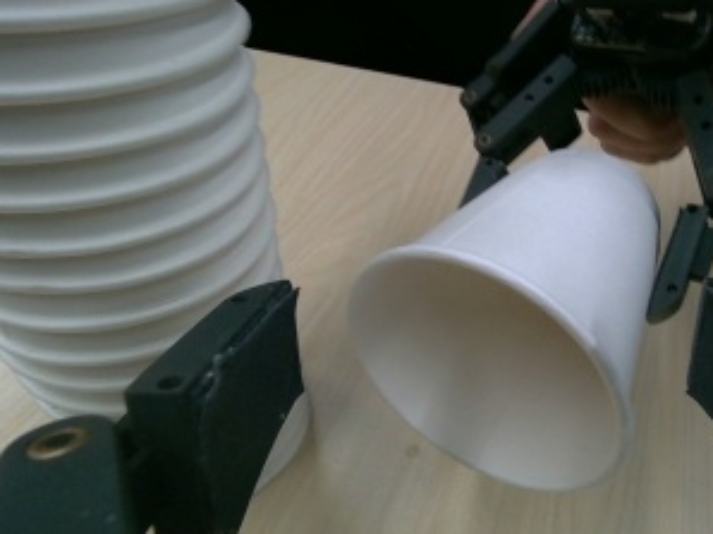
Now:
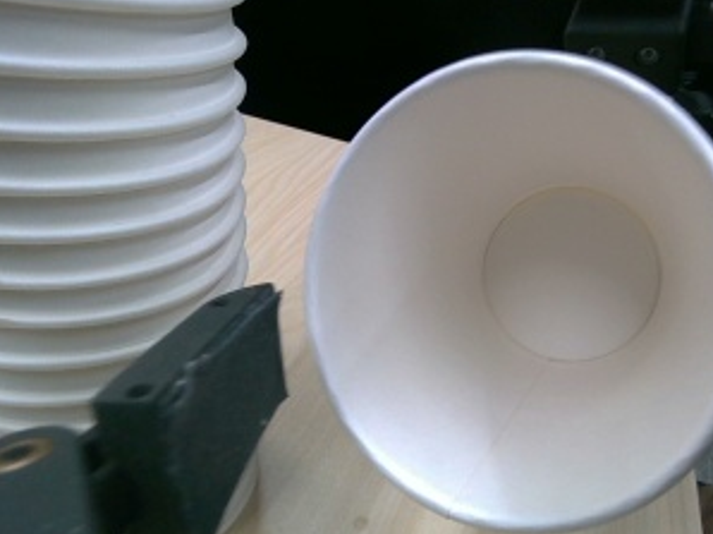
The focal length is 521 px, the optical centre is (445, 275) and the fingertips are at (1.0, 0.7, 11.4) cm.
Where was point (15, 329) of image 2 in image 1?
[60, 295]
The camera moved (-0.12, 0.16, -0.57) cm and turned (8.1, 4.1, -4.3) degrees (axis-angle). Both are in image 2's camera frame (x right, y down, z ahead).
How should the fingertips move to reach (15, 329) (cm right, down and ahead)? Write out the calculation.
In image 1: (60, 295)
Lens distortion: small
Corrected for the turn = (60, 295) rotated by (-8.1, -4.1, 4.3) degrees = (-10, 340)
Shift in x = -10 − 15 = -25 px
Pixels from centre = -10 − 445 = -455 px
Depth = (focal length × move right − pixels from centre × move ahead) / shift = (521 × (-0.12) − (-455) × (-0.57)) / (-25) = (-62.52 − 259.35) / (-25) = -321.87 / (-25) = 12.9 cm
Right of the camera ≈ -10.8 cm
Down from the camera ≈ 1.3 cm
Offset = (right, down, depth) − fingertips = (-10.8, 1.3, 12.9) − (1.0, 0.7, 11.4) = (-11.8, 0.6, 1.5) cm
Between the fingers? no
